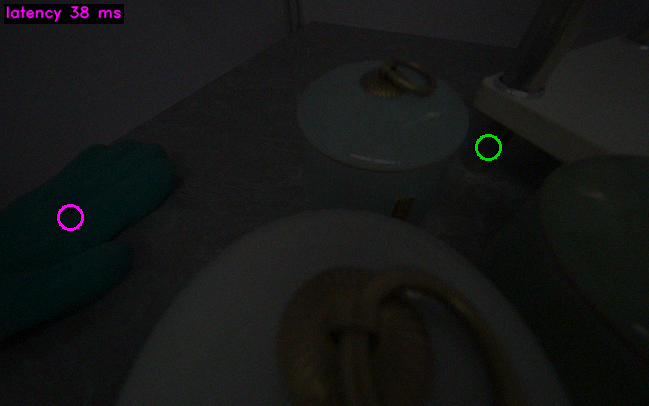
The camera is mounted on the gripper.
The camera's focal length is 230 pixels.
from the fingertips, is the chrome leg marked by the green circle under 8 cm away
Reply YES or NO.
NO

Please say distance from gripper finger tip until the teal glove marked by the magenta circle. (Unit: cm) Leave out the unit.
19.2

